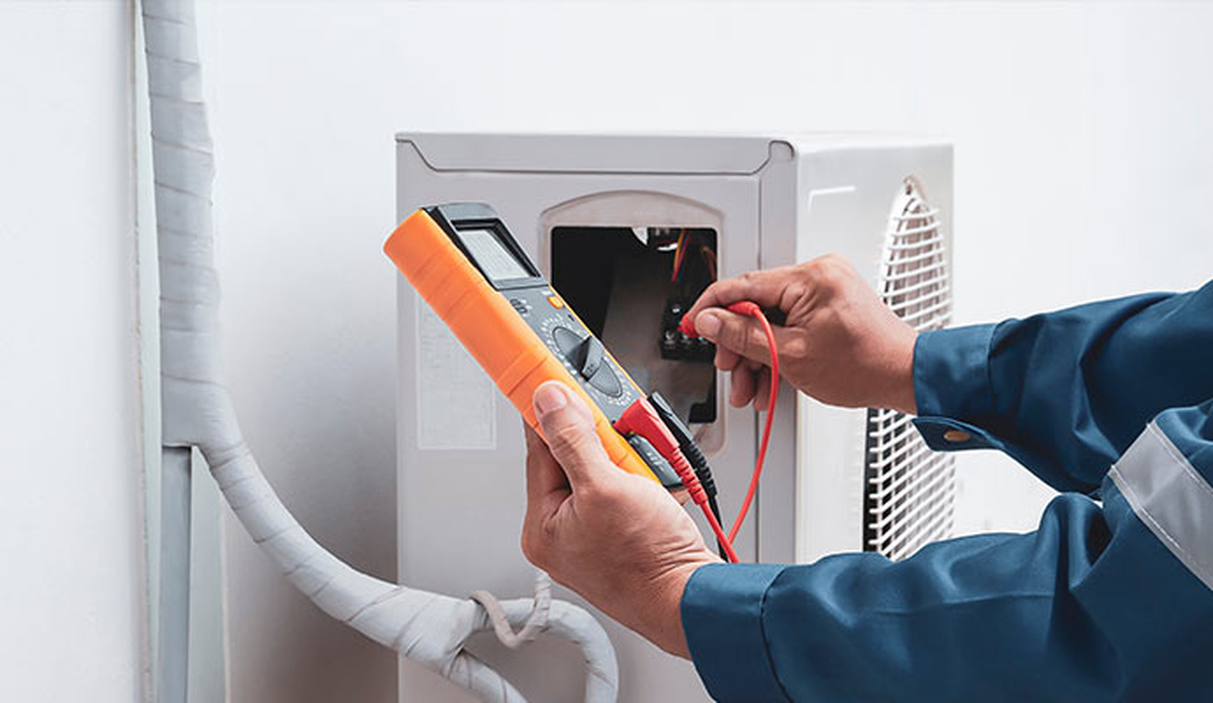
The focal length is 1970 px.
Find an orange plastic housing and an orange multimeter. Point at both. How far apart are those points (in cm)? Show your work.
Orange plastic housing: at (493, 326), depth: about 97.6 cm
Orange multimeter: at (517, 322), depth: about 97.8 cm
Gap across the image: about 1.2 cm
Depth gap = 97.8 - 97.6 = 0.2 cm
Distance = sqrt(gap across the image^2 + depth gap^2) = sqrt(1.2^2 + 0.2^2) = 1.2 cm
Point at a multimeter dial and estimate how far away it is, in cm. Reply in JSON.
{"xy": [588, 361], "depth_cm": 98.6}
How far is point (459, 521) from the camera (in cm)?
112.4
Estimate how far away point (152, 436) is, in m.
1.090
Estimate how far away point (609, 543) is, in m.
0.928
